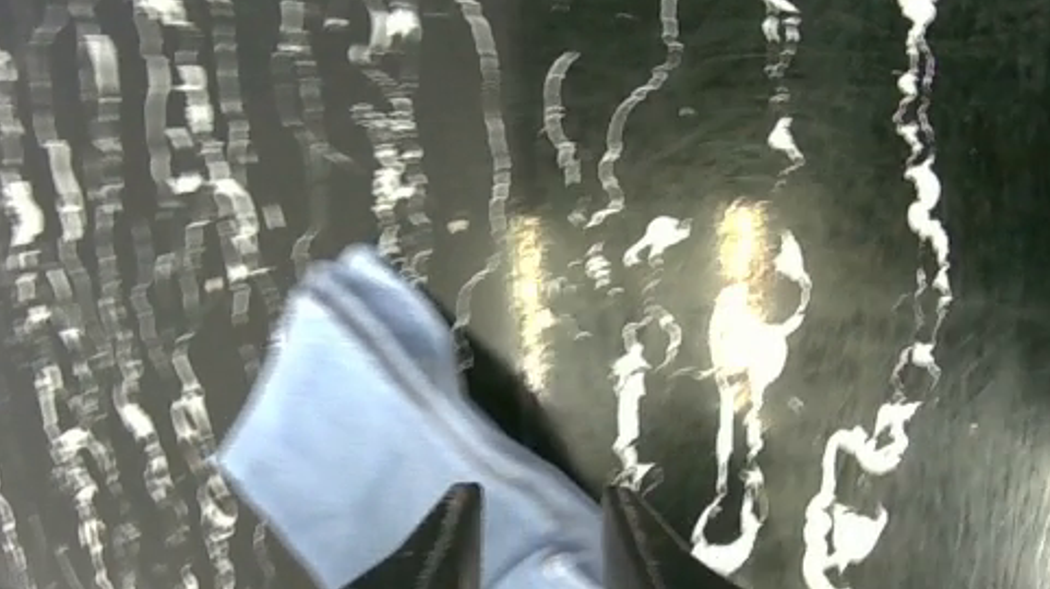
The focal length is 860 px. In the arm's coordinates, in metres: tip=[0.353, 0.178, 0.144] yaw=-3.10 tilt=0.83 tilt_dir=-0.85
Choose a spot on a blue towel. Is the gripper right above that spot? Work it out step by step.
Blue towel: pixel (359, 426)
Spot straight below the gripper: (796, 362)
Gap right in the picture ≈ -0.159 m
Gap up in the picture ≈ -0.038 m
Picture right, in the arm's axes = (cos(yaw), sin(yaw)) = (cos(-3.10), sin(-3.10)) = (-0.999, -0.042)
Picture up, in the arm's axes = (-sin(yaw), cos(yaw)) = (0.042, -0.999)
Move = gap right × picture right + gap up × picture up = -0.159 × (-0.999, -0.042) + (-0.038) × (0.042, -0.999) = (0.157, 0.045) m
Target = tip + move = (0.353, 0.178) + (0.157, 0.045) = (0.510, 0.223) m
Length of the move = √(0.157² + 0.045²) = 0.163 m
Lined up (within 0.02 m)? 0.163 ≥ 0.02, so no
